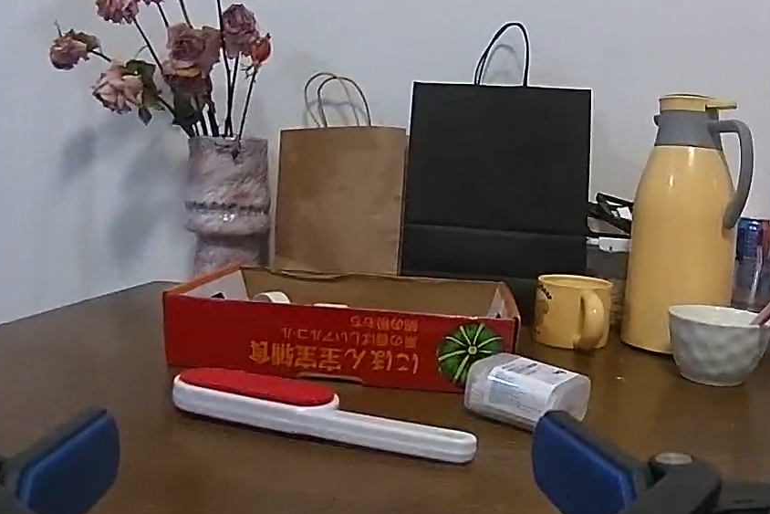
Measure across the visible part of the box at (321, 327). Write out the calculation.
Actual span: about 32.4 cm
Opposite edges: (164, 318), (515, 339)
Apparent span = sqrt((515 - 164)^2 + (339 - 318)^2) = 352 px
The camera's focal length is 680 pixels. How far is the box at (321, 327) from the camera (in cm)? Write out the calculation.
Distance = focal length * actual span / apparent span = 680 * 32.4 / 352 = 62.6 cm
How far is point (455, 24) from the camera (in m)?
0.999
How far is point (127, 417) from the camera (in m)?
0.499
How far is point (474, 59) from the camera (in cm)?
99.7
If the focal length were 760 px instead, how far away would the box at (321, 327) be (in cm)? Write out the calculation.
Distance = focal length * actual span / apparent span = 760 * 32.4 / 352 = 70.0 cm
